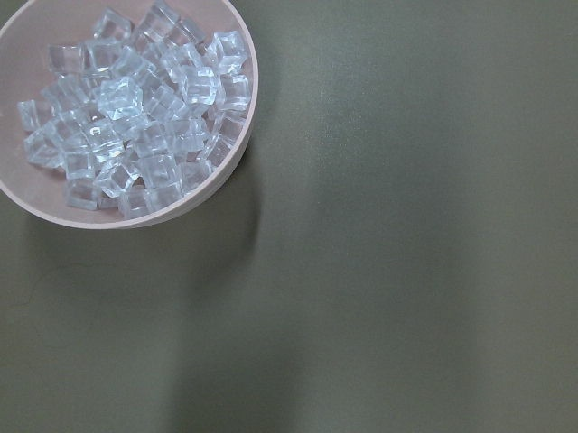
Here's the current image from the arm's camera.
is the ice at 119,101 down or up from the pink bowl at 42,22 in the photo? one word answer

down

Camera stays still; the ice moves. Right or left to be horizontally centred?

right

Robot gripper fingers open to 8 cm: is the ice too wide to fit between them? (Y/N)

N

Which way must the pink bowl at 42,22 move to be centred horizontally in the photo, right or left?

right

